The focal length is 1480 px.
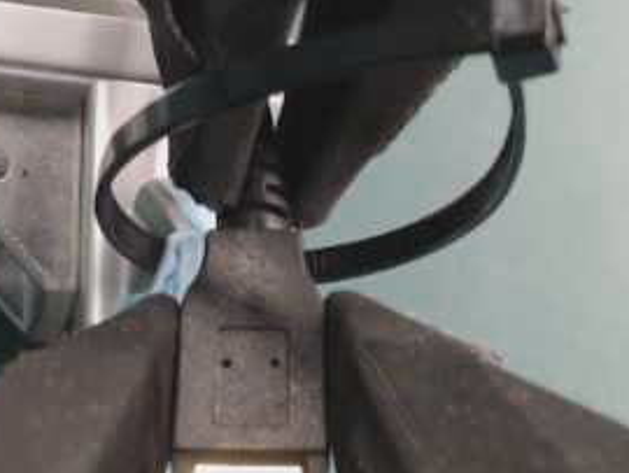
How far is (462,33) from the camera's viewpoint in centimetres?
12.5

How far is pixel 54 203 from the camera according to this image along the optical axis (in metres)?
0.195

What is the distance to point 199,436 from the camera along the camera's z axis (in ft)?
0.492

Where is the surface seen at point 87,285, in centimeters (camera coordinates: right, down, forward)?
(-2.9, 0.6, 19.0)

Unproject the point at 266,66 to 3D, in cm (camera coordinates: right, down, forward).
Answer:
(-0.4, -1.5, 12.8)

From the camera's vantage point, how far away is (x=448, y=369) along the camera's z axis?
0.388ft

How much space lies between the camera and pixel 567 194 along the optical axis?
0.253m

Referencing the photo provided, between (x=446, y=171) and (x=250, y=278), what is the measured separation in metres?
0.093

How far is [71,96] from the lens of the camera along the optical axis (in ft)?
0.661

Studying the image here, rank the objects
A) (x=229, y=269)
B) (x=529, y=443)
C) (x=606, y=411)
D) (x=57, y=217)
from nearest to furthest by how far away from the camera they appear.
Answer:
(x=529, y=443)
(x=229, y=269)
(x=57, y=217)
(x=606, y=411)

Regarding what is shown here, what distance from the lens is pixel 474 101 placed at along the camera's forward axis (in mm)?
255

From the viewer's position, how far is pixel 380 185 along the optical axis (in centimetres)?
24.2

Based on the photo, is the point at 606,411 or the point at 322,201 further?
the point at 606,411

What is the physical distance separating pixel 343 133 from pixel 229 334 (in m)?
0.024

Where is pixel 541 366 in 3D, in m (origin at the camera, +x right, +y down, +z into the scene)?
(0.036, 0.021, 0.236)

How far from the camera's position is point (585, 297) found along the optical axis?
0.245 meters

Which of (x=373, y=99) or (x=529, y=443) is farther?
(x=373, y=99)

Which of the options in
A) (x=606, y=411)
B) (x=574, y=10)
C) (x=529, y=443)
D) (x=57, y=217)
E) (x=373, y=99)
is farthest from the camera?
(x=574, y=10)

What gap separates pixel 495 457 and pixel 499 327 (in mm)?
145

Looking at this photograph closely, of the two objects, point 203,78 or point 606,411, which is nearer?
point 203,78

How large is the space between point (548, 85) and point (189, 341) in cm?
12.5

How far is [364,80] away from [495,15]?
0.014 m
